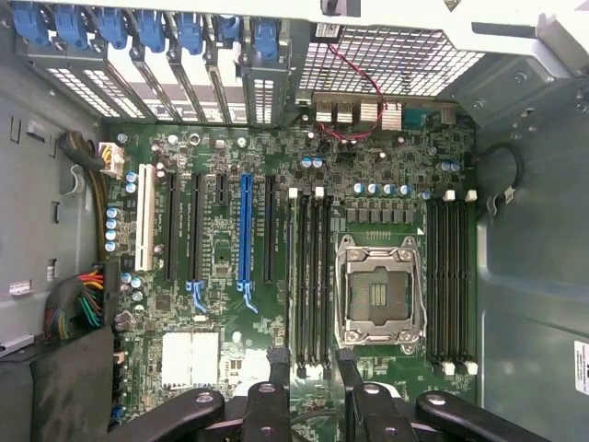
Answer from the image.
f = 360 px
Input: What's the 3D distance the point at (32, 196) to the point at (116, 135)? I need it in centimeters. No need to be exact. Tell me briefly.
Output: The distance from the point at (32, 196) to the point at (116, 135) is 11 centimetres.
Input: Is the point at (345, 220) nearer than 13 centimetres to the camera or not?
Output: No.
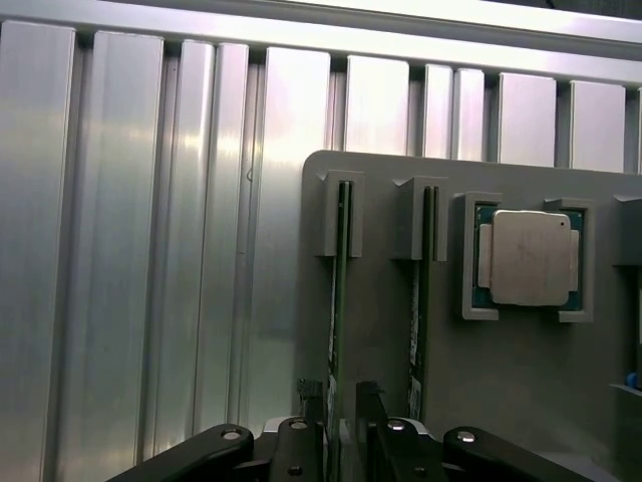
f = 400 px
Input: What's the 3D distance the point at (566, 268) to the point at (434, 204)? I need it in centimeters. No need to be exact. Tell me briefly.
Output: The distance from the point at (566, 268) to the point at (434, 204) is 7 centimetres.
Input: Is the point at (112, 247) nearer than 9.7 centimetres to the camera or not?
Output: No.
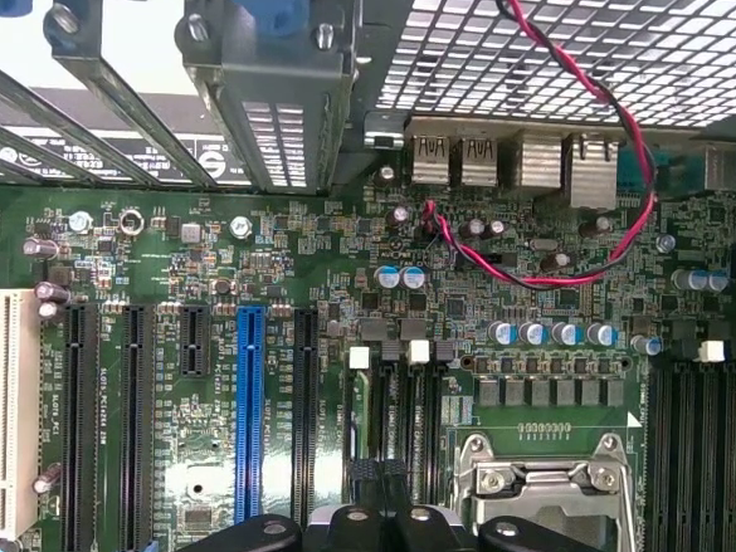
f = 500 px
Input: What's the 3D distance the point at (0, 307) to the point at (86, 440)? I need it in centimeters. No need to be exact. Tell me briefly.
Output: The distance from the point at (0, 307) to the point at (86, 440) is 6 centimetres.
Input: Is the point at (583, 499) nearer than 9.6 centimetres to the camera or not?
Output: No.
